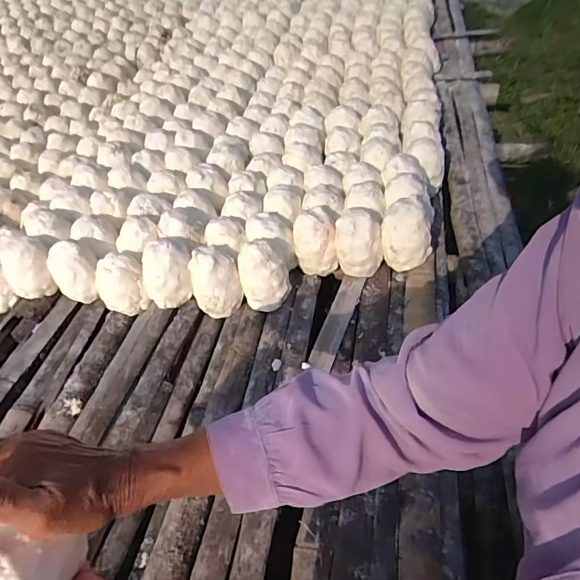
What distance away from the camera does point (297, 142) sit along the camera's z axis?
93.0 centimetres

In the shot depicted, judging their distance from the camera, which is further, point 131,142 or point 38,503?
point 131,142

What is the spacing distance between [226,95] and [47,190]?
1.522ft

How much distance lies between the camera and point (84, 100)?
3.755 ft

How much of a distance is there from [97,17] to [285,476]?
5.310ft

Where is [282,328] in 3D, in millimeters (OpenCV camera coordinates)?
(-12, 61, 752)

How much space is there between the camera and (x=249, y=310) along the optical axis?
0.772m

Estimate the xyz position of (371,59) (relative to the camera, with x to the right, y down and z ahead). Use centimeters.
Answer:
(20.4, -57.4, 117.2)

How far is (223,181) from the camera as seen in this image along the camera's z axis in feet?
2.926

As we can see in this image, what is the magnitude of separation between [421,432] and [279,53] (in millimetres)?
1147

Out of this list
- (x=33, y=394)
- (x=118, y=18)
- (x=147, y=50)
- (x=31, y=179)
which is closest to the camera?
(x=33, y=394)

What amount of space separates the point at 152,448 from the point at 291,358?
1.142 ft

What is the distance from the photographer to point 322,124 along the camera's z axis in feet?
3.330

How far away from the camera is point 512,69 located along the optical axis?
235.5 cm

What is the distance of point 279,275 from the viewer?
2.430 ft

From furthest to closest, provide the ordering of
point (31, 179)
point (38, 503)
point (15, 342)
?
point (31, 179)
point (15, 342)
point (38, 503)

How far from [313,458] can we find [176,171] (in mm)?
711

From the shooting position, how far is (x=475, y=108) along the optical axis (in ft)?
3.608

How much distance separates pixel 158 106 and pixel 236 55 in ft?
1.000

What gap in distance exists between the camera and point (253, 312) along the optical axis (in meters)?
0.768

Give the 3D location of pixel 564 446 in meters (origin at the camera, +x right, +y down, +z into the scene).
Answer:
(0.148, 0.084, 0.254)

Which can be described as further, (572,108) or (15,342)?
(572,108)

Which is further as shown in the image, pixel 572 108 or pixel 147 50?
pixel 572 108
